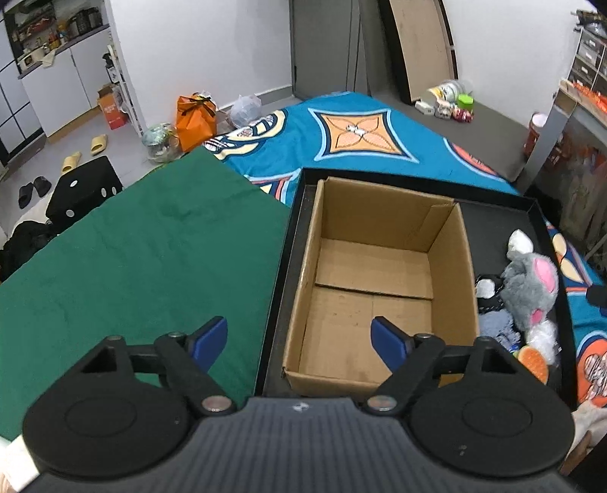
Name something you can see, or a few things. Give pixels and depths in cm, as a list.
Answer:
- empty cardboard box [376,281]: 30.8 cm
- black tray [497,216]: 36.6 cm
- blue-grey cloth [497,328]: 25.2 cm
- bottle [450,97]: 62.5 cm
- green cloth [144,266]: 35.1 cm

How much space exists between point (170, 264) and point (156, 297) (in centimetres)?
5.0

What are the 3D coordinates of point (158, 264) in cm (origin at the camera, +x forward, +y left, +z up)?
(35.2, 19.2, -1.6)

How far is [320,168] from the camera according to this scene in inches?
15.63

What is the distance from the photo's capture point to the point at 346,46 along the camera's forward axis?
103.7cm

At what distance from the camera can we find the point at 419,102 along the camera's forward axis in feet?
2.092

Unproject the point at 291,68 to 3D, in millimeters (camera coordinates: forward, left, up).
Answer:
(1410, 45, 1093)

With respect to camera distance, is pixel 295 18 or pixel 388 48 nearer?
pixel 388 48

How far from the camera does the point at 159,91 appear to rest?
1040 millimetres

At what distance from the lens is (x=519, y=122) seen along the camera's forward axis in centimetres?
63.8

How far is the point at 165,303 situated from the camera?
31.9cm

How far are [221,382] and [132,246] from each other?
247 millimetres

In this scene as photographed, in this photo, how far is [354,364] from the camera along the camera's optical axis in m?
0.256

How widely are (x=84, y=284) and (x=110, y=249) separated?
0.071m

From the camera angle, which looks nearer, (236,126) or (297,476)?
(297,476)

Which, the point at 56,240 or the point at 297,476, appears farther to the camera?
the point at 56,240

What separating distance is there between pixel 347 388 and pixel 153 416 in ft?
0.480

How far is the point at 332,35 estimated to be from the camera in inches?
41.33
